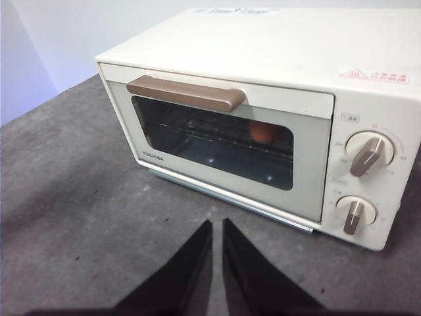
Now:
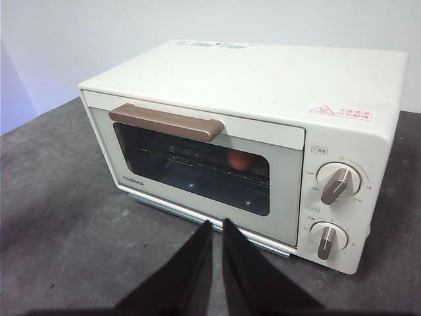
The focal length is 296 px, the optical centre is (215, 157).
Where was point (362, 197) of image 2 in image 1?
[395, 169]
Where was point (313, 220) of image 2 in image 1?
[340, 194]
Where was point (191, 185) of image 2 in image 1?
[211, 160]
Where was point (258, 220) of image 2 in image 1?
[280, 195]
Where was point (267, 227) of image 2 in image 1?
[289, 202]
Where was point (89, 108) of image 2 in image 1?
[106, 82]
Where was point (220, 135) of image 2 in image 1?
[241, 106]
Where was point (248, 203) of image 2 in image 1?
[269, 177]
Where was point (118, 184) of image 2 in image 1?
[138, 159]
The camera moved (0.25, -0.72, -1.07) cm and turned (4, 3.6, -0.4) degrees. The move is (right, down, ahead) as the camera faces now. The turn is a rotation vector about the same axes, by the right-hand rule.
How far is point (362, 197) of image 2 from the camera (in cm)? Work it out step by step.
Match in image 1: (395, 169)
Lens distortion: small
Without the rotation = (395, 169) rotated by (-4, -3.6, 0.4) degrees = (371, 190)
Shift in x = 371 − 362 = 9 px, too small to triangulate
Estimated depth ≈ 26.0 cm
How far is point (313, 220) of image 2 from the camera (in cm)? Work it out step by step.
Match in image 1: (340, 194)
Lens distortion: small
Without the rotation = (340, 194) rotated by (-4, -3.6, 0.4) degrees = (320, 215)
Shift in x = 320 − 313 = 7 px, too small to triangulate
Estimated depth ≈ 30.5 cm
